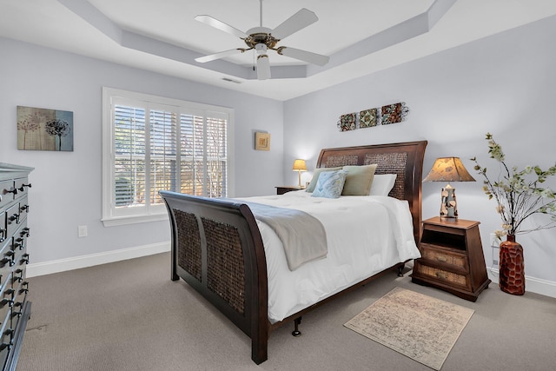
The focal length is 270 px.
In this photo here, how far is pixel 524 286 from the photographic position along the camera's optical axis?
247cm

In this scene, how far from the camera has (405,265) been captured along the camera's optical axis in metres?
3.24

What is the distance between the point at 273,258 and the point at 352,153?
107 inches

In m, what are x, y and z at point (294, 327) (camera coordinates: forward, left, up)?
(1.90, -0.12, -1.00)

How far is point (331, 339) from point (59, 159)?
3.43 m

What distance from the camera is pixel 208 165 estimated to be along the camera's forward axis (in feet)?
14.2

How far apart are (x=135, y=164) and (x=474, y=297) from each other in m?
4.03

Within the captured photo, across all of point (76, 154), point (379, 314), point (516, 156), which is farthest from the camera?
point (76, 154)

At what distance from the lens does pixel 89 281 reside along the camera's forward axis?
2838mm

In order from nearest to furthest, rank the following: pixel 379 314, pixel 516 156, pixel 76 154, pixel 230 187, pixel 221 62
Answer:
pixel 379 314 → pixel 516 156 → pixel 76 154 → pixel 221 62 → pixel 230 187

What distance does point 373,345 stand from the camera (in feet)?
5.79

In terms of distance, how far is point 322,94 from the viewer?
4535mm

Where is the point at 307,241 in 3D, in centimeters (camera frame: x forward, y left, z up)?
(179, -19, -37)

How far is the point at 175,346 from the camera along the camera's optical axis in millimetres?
1773

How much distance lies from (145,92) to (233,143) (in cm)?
148

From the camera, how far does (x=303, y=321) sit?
204cm

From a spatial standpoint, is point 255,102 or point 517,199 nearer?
point 517,199

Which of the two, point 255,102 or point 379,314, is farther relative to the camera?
point 255,102

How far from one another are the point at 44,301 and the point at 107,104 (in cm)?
227

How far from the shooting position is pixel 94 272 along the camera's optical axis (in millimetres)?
3094

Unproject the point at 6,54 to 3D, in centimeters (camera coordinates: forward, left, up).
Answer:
(281, 282, 136)

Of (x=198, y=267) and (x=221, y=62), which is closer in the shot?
(x=198, y=267)

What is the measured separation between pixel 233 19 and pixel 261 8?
0.51 meters
